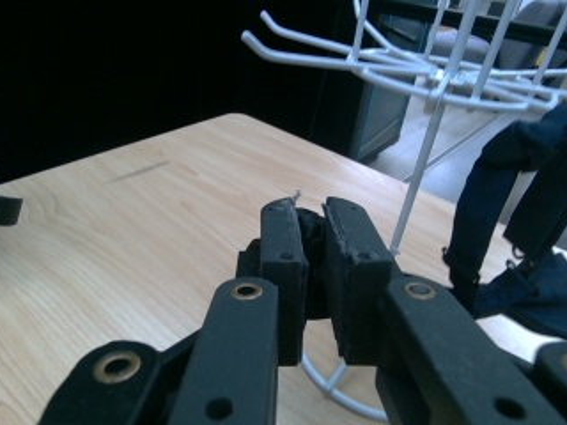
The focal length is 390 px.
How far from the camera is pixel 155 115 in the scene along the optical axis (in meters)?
1.281

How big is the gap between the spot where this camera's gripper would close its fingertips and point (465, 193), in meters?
0.086

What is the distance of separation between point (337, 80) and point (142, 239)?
1.204 m

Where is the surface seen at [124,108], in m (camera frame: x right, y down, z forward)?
(-0.490, -0.320, 1.181)

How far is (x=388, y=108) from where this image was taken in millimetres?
1858

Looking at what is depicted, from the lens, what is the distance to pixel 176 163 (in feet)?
1.636

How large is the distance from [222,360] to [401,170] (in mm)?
2000

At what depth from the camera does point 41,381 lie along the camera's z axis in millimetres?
249

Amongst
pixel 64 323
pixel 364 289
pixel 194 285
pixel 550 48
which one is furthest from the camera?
pixel 194 285

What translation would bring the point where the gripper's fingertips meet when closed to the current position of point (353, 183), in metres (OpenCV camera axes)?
(0.083, -0.044, 0.390)

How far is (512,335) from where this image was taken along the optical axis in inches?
12.62

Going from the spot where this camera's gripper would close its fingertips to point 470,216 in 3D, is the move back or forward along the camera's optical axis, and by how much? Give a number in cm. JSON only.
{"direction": "forward", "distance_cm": 5.0}

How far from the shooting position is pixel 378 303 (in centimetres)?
7.8

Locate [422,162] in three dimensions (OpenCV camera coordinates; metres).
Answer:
(0.079, -0.029, 0.220)

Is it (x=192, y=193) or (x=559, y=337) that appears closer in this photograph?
(x=559, y=337)

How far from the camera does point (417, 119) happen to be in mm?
2570

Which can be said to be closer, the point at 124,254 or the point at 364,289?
the point at 364,289

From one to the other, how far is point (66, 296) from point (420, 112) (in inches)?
109.16

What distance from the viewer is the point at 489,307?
0.617 ft

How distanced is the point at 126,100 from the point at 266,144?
79.0 cm

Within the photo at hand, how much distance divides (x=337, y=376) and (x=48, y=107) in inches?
41.77

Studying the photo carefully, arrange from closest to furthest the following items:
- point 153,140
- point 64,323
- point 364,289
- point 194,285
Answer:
point 364,289 → point 64,323 → point 194,285 → point 153,140

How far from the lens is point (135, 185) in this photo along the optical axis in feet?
1.479

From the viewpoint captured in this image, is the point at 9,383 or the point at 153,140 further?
the point at 153,140

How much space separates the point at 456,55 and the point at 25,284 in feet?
1.146

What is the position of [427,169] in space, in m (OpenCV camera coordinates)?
(0.742, -0.223, 1.987)

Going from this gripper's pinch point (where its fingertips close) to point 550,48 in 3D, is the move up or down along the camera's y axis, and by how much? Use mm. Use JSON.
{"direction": "up", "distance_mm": 87}
